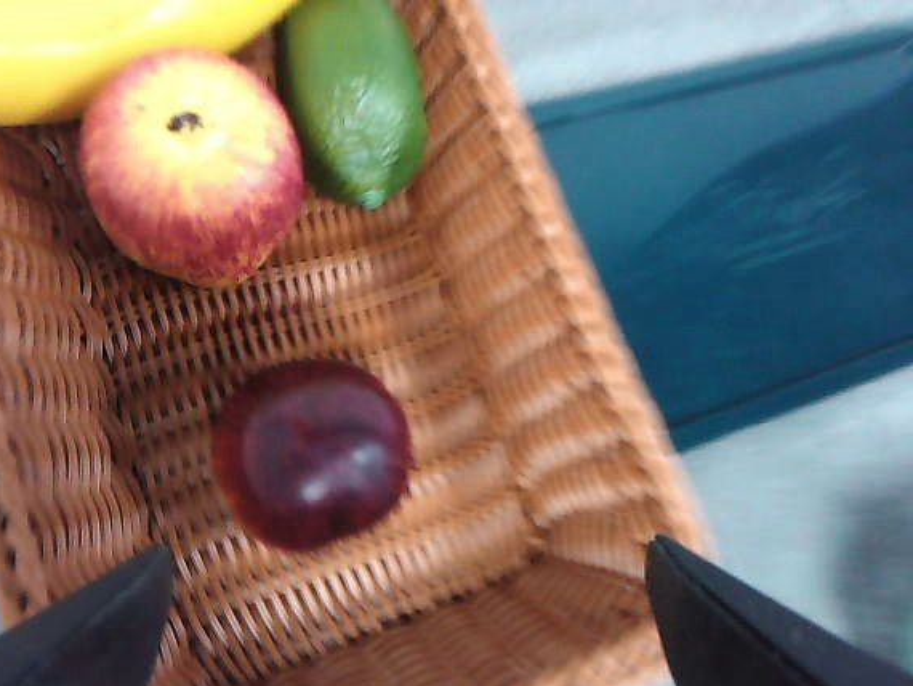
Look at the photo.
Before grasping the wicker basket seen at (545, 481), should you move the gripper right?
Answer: yes
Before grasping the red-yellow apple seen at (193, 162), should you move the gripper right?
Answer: no
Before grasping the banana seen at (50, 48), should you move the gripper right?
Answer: no
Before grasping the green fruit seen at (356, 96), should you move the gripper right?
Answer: no
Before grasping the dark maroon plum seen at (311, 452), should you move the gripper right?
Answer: no
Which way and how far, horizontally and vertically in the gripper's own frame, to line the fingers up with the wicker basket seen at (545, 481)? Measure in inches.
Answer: 1.9 right, 2.1 down
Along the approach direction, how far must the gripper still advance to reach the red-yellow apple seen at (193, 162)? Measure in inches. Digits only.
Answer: 4.7
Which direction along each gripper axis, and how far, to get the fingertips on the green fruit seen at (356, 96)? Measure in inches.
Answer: 0.8 left, 3.0 up, 6.3 forward
